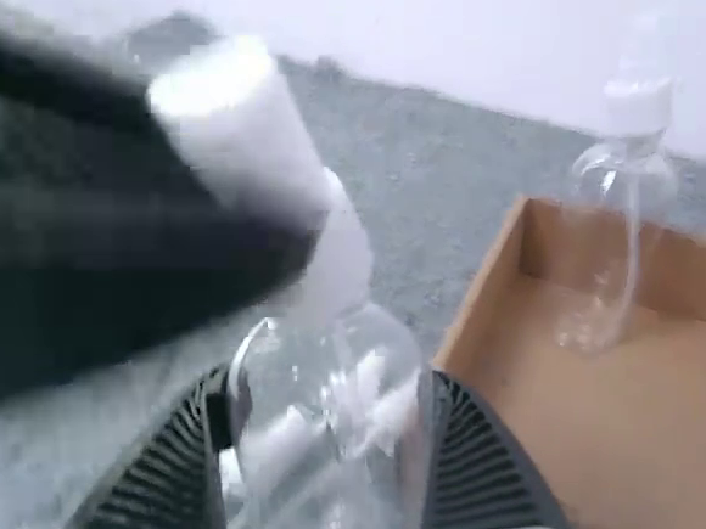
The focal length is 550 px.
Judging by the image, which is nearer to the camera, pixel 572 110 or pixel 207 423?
pixel 207 423

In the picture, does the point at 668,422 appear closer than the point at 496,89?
Yes

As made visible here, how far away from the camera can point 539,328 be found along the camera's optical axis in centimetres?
31.6

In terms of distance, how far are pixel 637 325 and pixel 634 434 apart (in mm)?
73

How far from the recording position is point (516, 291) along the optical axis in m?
0.34

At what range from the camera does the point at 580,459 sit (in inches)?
10.13

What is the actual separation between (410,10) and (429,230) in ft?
0.84

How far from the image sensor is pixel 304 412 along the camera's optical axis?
112 millimetres

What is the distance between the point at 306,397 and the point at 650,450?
217 millimetres

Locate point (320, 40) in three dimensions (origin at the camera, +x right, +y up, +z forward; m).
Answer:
(-0.037, 0.255, 0.629)

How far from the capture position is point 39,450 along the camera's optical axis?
25.9cm

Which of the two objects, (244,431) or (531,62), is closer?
(244,431)

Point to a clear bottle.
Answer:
[321, 397]

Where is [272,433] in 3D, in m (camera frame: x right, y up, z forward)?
(-0.016, -0.034, 0.111)

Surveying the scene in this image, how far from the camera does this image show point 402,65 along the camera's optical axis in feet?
1.91

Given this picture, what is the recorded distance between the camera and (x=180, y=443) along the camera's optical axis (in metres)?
0.10

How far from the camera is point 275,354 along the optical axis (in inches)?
4.49

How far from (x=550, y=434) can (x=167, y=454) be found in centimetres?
22.1
